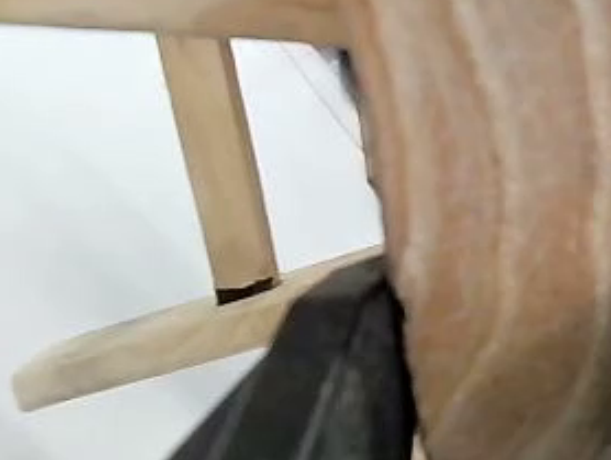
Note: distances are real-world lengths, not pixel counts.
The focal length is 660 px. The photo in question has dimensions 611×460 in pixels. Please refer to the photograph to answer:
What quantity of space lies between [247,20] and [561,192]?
0.051 m

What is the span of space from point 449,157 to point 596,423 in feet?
0.119

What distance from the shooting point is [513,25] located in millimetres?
70

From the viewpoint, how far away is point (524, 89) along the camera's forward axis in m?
0.070

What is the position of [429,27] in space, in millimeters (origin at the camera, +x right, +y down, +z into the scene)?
(13, -22, 71)

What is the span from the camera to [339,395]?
63 millimetres

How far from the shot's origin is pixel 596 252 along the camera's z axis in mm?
69

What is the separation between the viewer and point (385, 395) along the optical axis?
0.073 meters

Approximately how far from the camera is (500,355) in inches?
2.92

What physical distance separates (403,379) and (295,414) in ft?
0.066

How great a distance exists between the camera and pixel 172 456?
66mm

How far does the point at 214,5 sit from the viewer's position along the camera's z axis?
0.095 m

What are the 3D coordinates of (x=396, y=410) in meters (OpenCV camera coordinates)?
(0.010, 0.021, 0.077)

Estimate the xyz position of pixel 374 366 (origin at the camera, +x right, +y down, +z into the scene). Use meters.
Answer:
(0.007, 0.014, 0.071)

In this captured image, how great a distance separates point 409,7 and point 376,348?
3.7 cm

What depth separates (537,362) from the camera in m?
0.073

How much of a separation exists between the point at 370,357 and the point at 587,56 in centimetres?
4.0
